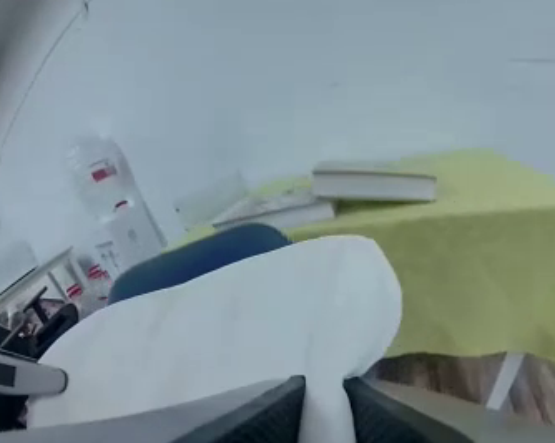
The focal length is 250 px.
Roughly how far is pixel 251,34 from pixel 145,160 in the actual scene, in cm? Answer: roughly 91.4 cm
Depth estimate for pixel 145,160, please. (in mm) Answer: roughly 1456 mm
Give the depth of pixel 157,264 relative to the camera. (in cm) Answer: roughly 37.9 cm
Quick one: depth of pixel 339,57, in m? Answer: roughly 0.880 m
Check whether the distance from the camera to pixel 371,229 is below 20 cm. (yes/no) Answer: no
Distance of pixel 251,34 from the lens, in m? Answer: roughly 0.968 m
